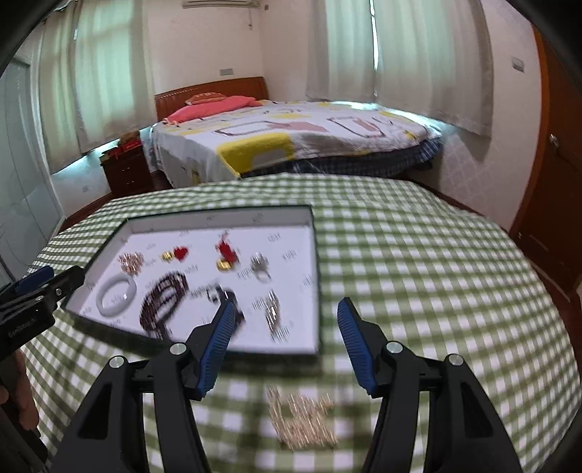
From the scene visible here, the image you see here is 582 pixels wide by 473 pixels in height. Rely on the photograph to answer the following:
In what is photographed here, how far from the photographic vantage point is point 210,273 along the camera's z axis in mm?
261

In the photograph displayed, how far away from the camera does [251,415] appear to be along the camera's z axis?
0.139 m

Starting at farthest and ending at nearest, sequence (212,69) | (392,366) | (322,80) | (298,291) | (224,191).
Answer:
(212,69)
(322,80)
(224,191)
(298,291)
(392,366)

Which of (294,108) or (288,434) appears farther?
(294,108)

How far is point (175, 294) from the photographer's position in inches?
9.16

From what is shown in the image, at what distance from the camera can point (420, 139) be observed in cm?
98.3

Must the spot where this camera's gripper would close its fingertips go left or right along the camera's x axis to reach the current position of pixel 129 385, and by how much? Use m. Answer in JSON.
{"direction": "left", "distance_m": 0.054}

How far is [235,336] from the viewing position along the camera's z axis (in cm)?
19.6

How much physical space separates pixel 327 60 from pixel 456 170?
1.379 m

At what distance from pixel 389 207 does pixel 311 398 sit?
318 mm

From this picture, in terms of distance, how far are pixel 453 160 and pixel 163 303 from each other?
1702 millimetres

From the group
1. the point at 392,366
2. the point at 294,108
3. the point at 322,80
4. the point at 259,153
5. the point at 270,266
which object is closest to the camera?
the point at 392,366

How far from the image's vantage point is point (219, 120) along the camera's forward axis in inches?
44.36

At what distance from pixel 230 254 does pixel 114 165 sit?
2125mm

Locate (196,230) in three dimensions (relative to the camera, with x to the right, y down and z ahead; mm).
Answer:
(-141, -32, 337)

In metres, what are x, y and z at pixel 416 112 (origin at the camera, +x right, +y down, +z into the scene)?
(0.883, -0.921, 1.085)

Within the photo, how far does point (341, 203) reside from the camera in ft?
1.168

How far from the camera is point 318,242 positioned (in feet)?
0.971

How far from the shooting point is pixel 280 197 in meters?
0.378

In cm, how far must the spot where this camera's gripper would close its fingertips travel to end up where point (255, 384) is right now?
8.5

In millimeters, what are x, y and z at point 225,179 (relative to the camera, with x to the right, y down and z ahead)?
(-148, -176, 528)

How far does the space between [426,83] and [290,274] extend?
5.089 ft

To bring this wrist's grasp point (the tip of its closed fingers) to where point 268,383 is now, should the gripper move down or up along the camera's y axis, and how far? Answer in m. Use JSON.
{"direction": "down", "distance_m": 0.074}

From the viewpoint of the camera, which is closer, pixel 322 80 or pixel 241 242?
pixel 241 242

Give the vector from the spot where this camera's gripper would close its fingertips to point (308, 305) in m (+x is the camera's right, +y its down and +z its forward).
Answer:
(0.023, 0.019, 0.089)

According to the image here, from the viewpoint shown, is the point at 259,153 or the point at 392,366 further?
the point at 259,153

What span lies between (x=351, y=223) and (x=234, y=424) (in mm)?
294
